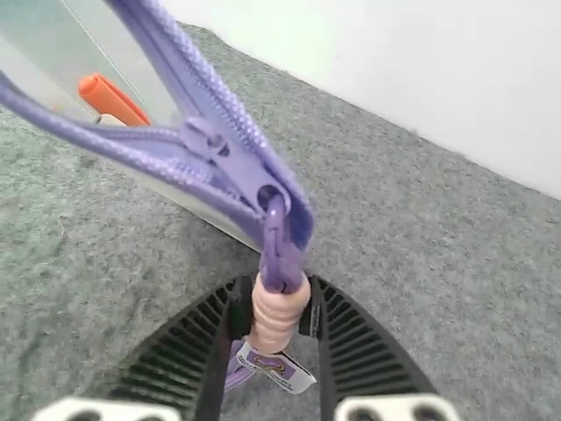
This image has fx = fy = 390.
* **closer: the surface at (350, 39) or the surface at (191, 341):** The surface at (191, 341)
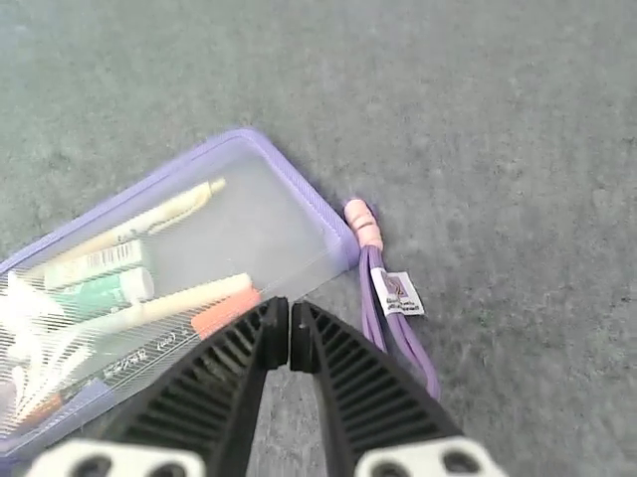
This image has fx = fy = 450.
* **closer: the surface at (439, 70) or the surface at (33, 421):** The surface at (33, 421)
